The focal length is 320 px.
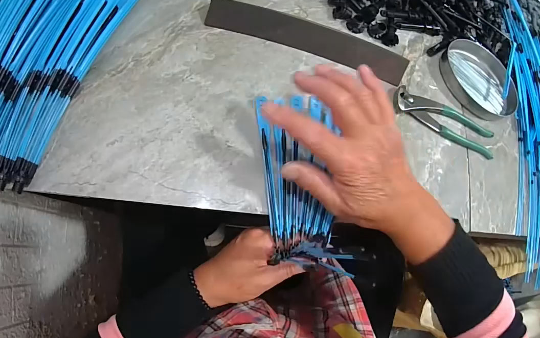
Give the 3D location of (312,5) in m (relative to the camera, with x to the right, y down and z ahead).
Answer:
(0.056, -0.217, 0.372)

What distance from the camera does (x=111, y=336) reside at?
25.5 cm

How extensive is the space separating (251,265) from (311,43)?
9.86 inches

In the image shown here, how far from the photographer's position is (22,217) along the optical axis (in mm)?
457

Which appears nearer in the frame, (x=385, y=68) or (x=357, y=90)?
(x=357, y=90)

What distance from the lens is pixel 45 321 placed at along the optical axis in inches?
19.70

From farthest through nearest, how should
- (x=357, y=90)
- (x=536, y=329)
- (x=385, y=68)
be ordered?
(x=536, y=329), (x=385, y=68), (x=357, y=90)

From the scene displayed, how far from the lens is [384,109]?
0.251 meters

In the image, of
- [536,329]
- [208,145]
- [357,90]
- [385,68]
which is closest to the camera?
[357,90]

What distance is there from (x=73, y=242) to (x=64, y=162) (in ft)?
1.644

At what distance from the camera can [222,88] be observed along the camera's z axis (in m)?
0.328

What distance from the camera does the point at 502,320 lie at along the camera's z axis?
208 millimetres

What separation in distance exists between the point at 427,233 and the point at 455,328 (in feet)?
0.369

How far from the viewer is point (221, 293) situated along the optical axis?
0.283 metres

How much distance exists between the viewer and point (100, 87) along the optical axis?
1.033 feet

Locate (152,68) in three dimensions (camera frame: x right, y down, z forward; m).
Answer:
(-0.131, -0.116, 0.326)

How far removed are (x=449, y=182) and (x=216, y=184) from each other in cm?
27.0

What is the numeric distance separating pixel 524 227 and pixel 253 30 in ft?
1.458

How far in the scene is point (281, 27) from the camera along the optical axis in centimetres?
33.9

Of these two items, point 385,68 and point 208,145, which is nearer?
point 208,145

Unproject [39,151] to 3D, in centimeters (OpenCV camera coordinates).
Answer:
(-25.1, -2.7, 27.6)

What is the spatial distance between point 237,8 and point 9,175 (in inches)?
12.69
